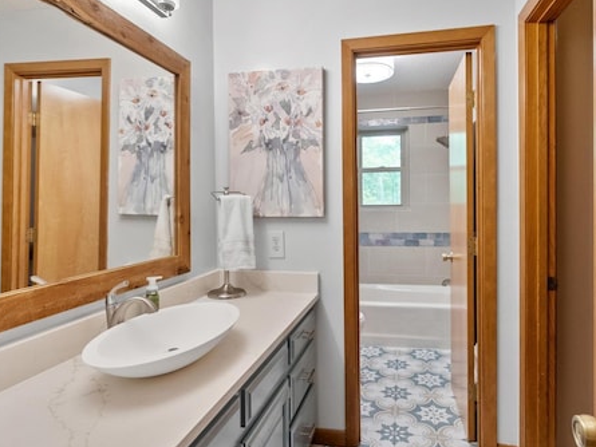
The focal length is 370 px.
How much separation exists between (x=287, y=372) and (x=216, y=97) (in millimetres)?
1385

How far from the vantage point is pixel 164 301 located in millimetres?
1558

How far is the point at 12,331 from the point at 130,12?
1.13 m

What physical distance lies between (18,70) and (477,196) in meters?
1.75

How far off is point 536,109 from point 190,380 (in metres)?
1.58

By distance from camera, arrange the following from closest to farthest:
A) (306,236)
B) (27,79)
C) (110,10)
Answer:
(27,79) < (110,10) < (306,236)

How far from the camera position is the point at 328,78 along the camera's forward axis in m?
1.77

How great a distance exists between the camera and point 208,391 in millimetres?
902

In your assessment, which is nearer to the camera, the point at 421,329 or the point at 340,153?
the point at 340,153

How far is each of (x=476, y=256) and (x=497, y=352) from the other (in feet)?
1.46

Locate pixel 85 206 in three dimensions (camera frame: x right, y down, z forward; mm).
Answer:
(-703, -59, 1285)

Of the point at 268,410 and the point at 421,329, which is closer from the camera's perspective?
the point at 268,410

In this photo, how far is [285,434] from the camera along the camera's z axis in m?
1.38

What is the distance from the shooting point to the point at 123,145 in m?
1.41

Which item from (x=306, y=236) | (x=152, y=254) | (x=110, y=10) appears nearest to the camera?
(x=110, y=10)

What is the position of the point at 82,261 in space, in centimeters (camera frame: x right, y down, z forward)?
(-69, 12, 125)

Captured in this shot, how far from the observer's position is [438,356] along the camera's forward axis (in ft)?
9.31

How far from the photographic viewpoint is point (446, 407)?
2.14 meters

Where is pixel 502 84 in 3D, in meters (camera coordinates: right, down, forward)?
(0.92, -0.62, 1.56)

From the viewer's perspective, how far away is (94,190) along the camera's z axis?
1.31 meters

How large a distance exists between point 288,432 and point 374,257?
2525 millimetres

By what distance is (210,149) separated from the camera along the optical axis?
1923 millimetres
